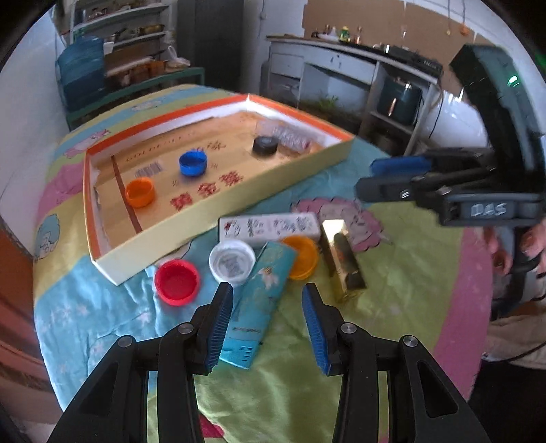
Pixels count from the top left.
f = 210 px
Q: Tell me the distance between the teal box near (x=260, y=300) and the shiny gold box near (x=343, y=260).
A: Somewhere around 6.1 cm.
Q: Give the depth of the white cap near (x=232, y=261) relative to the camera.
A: The white cap near (x=232, y=261) sits about 13.7 cm away.
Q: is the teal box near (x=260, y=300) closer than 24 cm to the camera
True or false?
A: True.
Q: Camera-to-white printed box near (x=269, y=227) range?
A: 15.6 cm.
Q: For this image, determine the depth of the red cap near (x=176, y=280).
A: 12.8 cm.
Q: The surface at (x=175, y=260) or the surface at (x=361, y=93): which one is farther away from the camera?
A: The surface at (x=361, y=93) is more distant.
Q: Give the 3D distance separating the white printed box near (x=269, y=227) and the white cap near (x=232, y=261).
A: Somewhere around 3.9 cm.
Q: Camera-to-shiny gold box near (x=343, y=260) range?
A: The shiny gold box near (x=343, y=260) sits about 13.6 cm away.
